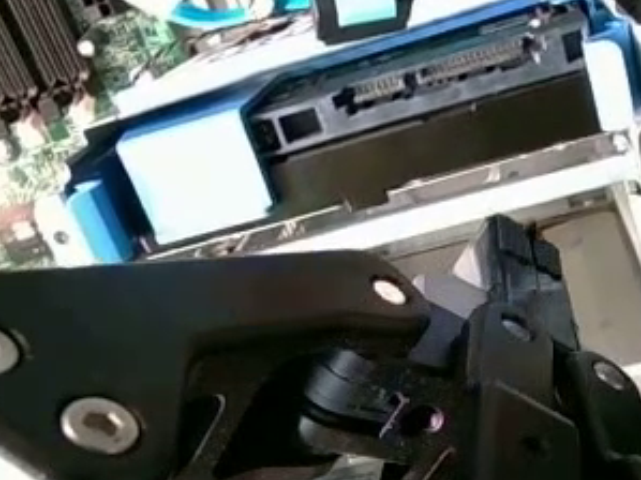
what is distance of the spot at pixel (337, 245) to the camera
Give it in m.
About 0.179 m.
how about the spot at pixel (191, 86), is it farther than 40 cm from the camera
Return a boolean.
false
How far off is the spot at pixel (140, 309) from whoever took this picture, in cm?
9.2 cm or so.
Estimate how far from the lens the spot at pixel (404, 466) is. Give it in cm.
Roughly 11.1 cm.
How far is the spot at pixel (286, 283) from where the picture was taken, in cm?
About 10.8 cm from the camera.
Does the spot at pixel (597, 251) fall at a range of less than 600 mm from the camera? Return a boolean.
true
